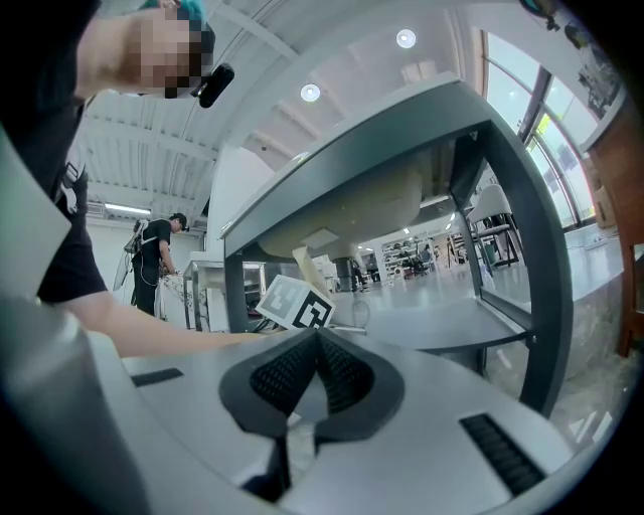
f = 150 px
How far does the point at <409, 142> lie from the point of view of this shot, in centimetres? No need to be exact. 13cm
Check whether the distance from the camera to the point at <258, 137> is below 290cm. no
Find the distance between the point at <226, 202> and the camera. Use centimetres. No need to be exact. 152cm
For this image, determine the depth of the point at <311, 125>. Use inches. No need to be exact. 181in
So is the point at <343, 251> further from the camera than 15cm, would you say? yes
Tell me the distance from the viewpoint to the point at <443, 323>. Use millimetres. 252mm
